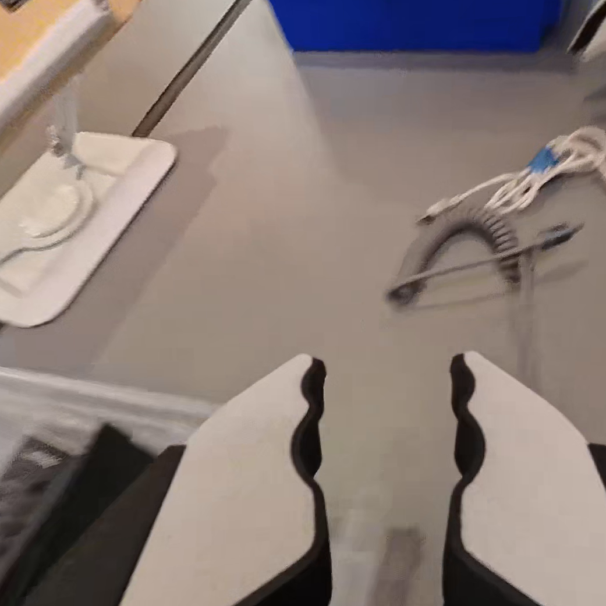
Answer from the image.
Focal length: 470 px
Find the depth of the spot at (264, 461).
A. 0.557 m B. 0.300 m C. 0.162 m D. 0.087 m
D
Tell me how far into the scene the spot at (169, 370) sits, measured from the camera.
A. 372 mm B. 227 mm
A
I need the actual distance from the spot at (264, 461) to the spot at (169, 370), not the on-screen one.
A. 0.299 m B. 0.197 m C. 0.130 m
A
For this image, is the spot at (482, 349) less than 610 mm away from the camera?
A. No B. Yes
B
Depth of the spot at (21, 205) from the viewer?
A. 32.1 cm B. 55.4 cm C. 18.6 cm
B
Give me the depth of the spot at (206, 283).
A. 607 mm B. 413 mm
B
